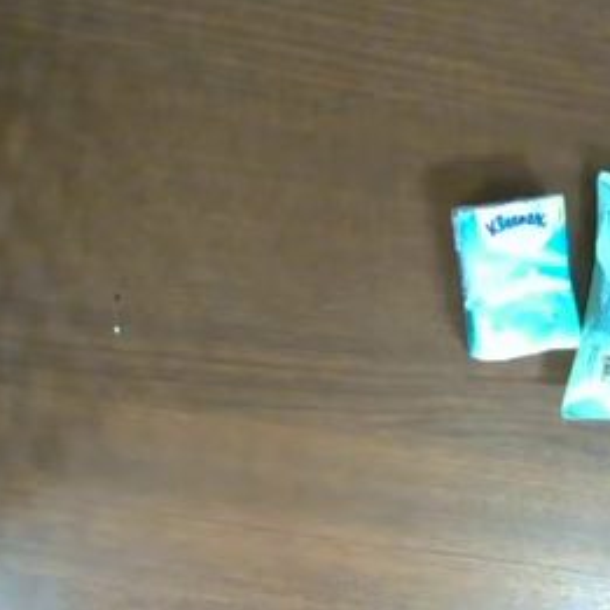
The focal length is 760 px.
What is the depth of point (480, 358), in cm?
39.2
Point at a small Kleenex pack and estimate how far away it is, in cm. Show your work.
Pixel: (508, 234)
Endpoints: (507, 203), (526, 354)
Apparent size = √((526 − 507)² + (354 − 203)²) = 152 px
True size ≈ 7.3 cm
Depth = focal length × true size / apparent size = 760 × 7.3 / 152 = 36.5 cm
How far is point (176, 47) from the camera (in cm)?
38.8
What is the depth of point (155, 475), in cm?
38.9
